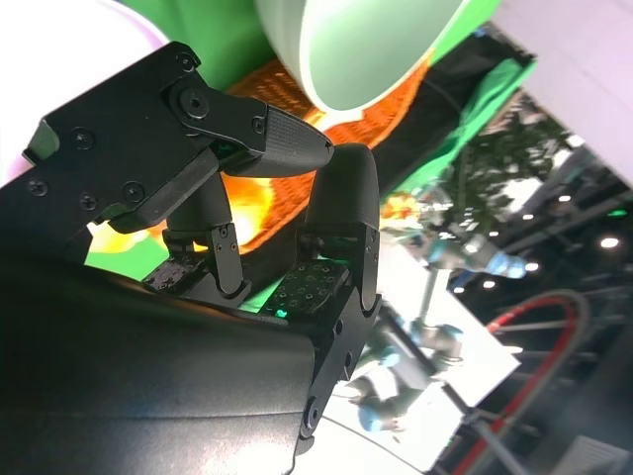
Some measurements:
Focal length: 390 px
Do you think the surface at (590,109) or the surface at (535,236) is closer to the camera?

surface at (590,109)

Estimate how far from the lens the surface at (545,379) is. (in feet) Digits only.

12.8

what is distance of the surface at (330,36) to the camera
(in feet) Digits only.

1.1

